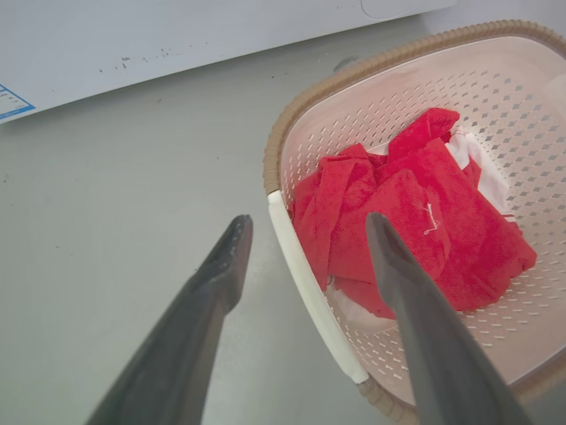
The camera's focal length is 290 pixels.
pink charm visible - 0
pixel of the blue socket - not in frame
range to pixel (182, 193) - 37 centimeters
